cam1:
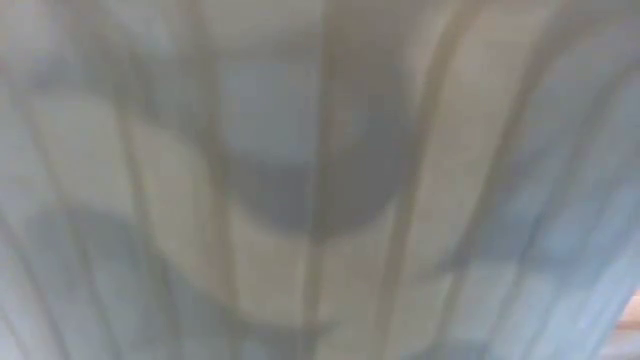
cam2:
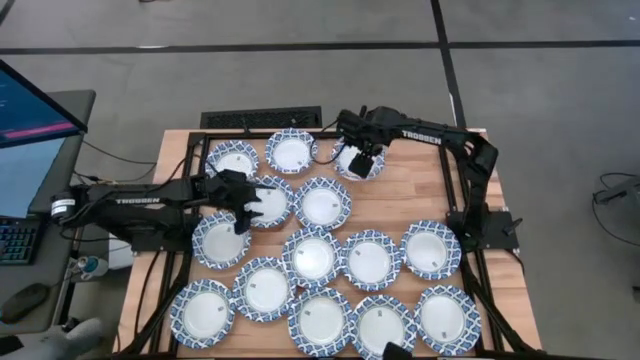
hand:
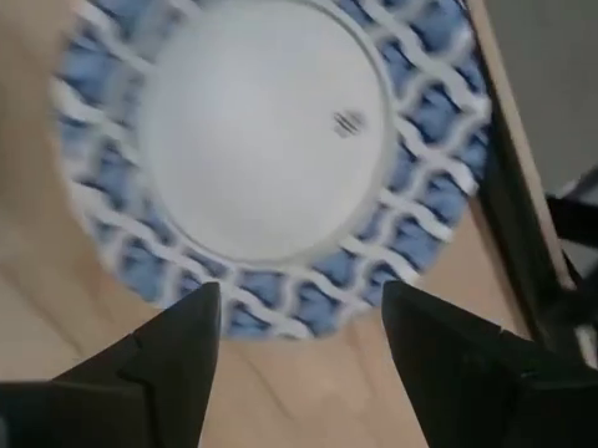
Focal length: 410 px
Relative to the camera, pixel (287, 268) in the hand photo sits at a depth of 21.2 cm.
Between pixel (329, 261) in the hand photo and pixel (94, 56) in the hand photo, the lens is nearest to pixel (94, 56) in the hand photo.
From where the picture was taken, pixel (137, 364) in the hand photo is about 6.1 cm away.
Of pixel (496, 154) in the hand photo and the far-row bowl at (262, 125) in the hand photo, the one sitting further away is pixel (496, 154) in the hand photo.
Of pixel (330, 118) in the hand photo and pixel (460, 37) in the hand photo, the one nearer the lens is pixel (460, 37) in the hand photo.
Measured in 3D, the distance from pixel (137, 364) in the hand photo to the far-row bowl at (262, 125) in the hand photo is 15.7 cm.
